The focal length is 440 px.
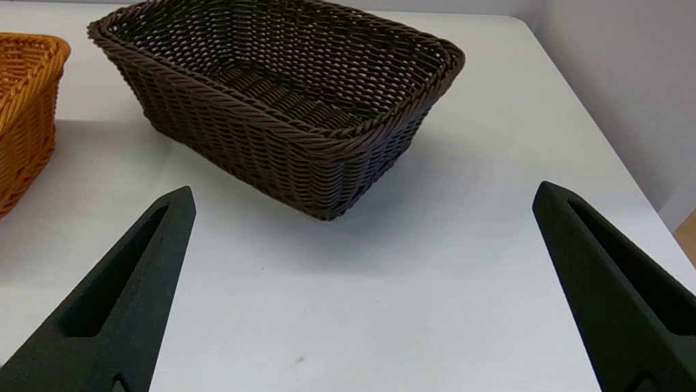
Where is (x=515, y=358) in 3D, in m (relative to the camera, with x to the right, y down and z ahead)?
(0.106, 0.103, 0.280)

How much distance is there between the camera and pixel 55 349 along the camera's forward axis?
6.9cm

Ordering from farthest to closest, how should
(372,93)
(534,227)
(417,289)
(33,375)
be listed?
(372,93) → (534,227) → (417,289) → (33,375)

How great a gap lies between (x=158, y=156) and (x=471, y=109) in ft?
1.095

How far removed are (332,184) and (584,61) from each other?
0.433 m

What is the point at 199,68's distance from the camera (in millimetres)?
487

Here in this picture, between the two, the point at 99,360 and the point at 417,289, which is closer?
the point at 99,360

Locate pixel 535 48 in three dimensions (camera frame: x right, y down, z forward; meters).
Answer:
(0.256, -0.202, 0.629)

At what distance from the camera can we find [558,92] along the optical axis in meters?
0.542

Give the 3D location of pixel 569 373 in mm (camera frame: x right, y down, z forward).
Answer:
(137, 110, 275)

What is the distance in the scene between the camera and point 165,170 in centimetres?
39.5

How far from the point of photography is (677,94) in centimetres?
42.1

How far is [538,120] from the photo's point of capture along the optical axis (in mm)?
493

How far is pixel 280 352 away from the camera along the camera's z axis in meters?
0.272

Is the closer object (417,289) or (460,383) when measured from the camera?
(460,383)

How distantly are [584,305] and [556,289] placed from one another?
0.246m

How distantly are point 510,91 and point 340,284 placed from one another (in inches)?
13.83

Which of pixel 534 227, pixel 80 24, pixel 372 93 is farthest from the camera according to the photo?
pixel 80 24

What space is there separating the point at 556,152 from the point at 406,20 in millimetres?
343

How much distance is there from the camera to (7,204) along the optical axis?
1.128 ft

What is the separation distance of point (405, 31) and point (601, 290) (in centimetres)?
35.6

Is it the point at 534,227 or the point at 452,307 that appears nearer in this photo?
the point at 452,307

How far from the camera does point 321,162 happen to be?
0.302 metres
